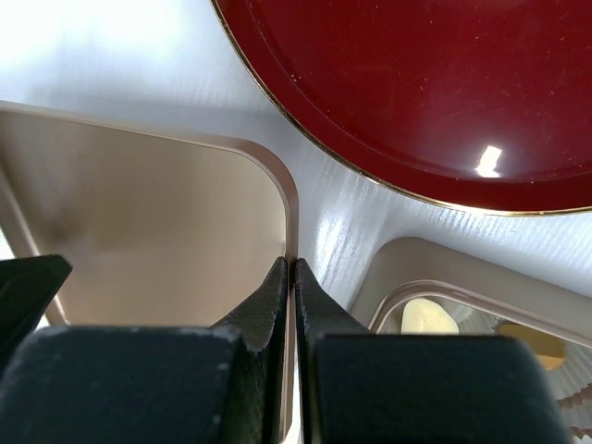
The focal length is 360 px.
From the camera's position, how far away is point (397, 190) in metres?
0.17

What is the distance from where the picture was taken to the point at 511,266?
0.20m

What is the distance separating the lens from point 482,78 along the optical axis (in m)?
0.17

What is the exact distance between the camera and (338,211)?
209mm

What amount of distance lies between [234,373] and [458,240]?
194 millimetres

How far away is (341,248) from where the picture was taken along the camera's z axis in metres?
0.22

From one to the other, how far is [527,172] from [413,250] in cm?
6.9

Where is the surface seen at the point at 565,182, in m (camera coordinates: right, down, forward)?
(0.131, -0.019, 0.175)

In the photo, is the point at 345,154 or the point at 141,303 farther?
the point at 141,303

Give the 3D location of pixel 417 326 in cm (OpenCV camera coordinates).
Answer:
(6.8, 5.9, 20.3)

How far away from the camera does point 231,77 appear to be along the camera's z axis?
0.19 m

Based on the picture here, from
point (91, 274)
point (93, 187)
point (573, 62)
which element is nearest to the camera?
point (573, 62)

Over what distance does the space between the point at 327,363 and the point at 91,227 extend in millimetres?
239

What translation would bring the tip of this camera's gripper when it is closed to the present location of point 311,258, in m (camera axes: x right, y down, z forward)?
(0.011, 0.005, 0.072)

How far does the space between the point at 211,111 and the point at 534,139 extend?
16.8cm

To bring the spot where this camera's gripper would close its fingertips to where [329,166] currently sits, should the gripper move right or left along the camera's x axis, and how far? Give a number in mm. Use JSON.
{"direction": "right", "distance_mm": 21}

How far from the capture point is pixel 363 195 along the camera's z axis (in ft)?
0.67

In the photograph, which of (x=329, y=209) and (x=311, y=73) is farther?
(x=329, y=209)

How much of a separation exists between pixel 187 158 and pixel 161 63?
68 millimetres

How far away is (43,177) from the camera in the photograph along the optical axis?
0.22m

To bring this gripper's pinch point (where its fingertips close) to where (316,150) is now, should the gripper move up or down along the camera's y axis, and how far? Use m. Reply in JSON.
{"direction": "up", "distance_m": 0.057}

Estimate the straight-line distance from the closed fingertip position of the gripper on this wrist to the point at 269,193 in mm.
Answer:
35

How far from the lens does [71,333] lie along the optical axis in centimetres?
3.4

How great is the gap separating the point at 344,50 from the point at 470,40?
0.06 metres

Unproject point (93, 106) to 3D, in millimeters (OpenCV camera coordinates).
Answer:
(-119, -67, 211)

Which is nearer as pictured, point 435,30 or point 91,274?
point 435,30

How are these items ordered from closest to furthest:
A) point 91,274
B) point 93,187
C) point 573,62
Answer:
point 573,62 → point 93,187 → point 91,274
